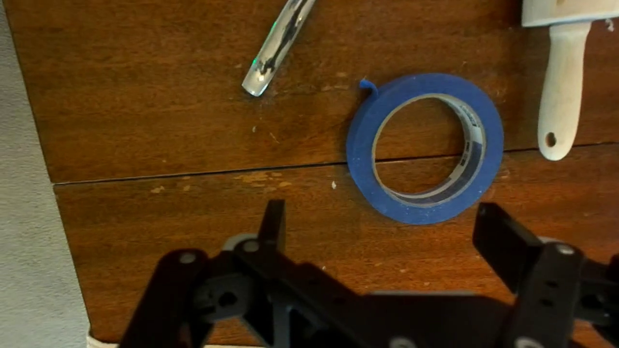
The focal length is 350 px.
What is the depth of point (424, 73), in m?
0.258
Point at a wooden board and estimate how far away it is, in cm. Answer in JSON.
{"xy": [132, 219], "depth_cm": 26.8}
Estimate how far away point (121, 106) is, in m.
0.245
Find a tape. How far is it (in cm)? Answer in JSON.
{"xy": [428, 207], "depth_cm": 25.9}
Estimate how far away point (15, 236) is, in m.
1.035
